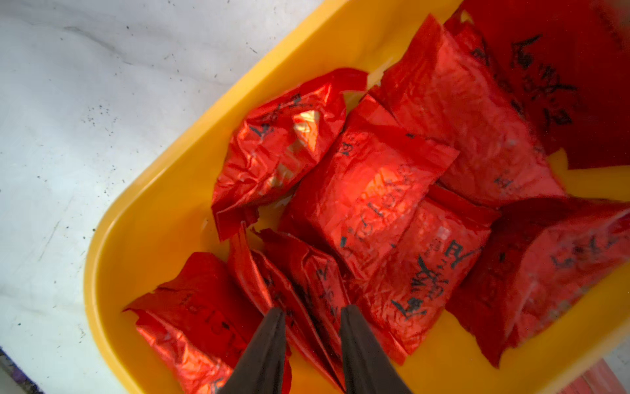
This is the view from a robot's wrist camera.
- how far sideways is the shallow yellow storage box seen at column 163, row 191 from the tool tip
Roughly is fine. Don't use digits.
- Six centimetres left.
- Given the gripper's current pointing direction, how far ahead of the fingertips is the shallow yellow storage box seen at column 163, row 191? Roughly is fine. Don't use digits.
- Two centimetres.
